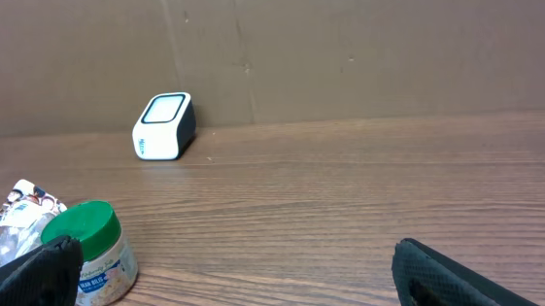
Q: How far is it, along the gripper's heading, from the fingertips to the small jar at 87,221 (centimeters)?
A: 16.3 centimeters.
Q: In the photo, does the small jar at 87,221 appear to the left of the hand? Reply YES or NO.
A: YES.
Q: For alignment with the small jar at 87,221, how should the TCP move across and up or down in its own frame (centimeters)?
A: Left 14.8 centimeters and down 12.3 centimeters.
